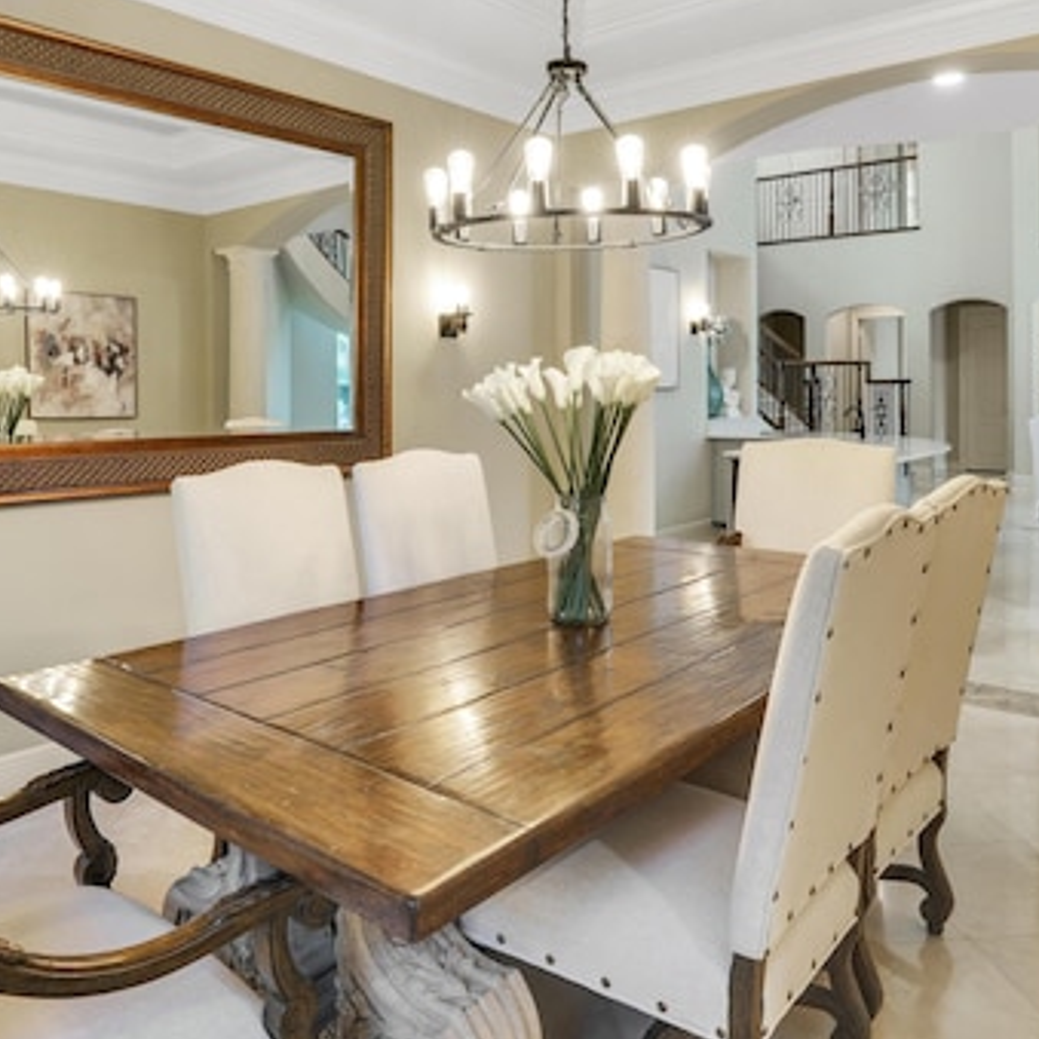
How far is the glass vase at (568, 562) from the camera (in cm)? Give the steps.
Endpoints: (575, 504), (589, 627)
Real size ≈ 28.2 cm
Apparent size = sqrt((589 - 575)^2 + (627 - 504)^2) = 124 px
Focal length ≈ 960 px
Distance = focal length * real size / apparent size = 960 * 28.2 / 124 = 218.3 cm
